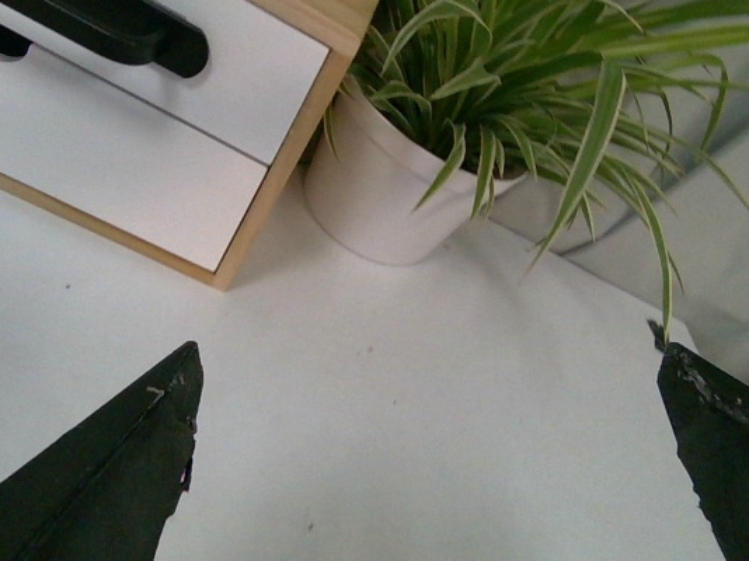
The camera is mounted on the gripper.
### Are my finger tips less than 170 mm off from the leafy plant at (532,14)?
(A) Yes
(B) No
B

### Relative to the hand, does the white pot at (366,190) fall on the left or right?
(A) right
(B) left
B

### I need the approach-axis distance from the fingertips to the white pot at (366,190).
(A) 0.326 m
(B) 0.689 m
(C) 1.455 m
A

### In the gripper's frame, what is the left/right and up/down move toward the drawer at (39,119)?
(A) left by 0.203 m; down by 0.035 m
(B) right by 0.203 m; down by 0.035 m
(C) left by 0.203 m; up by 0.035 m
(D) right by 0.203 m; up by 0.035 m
A

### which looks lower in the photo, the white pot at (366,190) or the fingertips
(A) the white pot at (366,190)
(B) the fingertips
B

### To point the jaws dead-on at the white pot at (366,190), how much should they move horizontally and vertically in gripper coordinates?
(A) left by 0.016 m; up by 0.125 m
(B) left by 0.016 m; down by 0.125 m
B

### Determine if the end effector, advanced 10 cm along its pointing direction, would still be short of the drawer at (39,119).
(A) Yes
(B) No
A

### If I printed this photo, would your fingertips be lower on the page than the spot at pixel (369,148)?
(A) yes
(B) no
A

